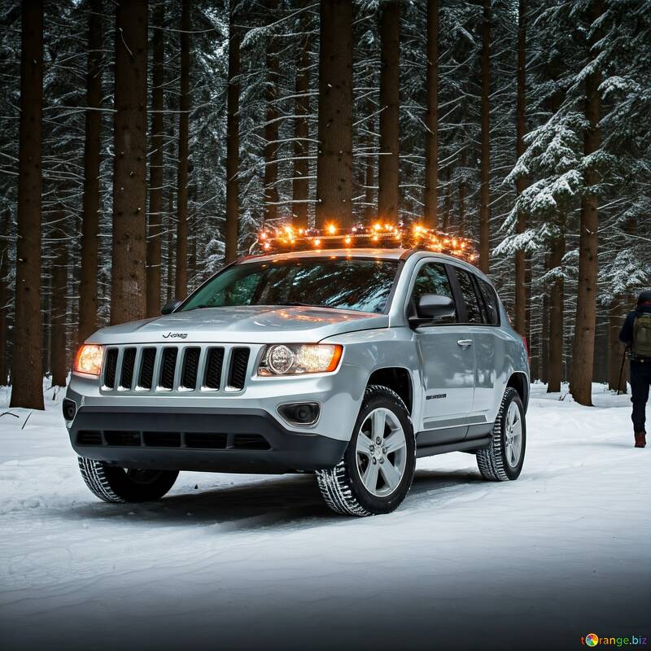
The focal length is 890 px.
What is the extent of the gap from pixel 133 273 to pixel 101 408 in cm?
660

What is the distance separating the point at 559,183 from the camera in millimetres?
21922

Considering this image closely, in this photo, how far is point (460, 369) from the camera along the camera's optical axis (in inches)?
314

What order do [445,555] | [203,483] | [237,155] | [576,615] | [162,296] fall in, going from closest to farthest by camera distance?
[576,615] → [445,555] → [203,483] → [237,155] → [162,296]

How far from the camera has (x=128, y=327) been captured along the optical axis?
6.77m

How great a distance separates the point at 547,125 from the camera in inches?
900

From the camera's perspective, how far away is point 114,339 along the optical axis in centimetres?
657

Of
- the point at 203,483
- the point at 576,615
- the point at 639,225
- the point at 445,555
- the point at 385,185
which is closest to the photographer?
the point at 576,615

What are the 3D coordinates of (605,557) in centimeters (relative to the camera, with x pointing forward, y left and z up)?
(471, -148, -123)

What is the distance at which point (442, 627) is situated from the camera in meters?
3.43

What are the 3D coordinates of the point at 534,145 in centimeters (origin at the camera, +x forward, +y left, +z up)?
(2267, -533, 460)

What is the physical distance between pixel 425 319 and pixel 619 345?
2883 cm

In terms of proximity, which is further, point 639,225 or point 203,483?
point 639,225

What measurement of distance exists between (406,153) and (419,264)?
27.6 metres

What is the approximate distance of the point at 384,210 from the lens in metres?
18.8

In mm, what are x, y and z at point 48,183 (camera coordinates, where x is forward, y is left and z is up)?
(30484, 9516, 4877)

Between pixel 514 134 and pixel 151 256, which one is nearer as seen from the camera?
pixel 151 256

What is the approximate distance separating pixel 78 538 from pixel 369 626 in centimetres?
289

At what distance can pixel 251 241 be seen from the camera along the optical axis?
34.9m

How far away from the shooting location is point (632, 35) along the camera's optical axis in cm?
2084

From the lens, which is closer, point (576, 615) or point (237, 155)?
point (576, 615)

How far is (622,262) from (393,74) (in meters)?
14.6

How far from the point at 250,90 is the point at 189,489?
2006cm
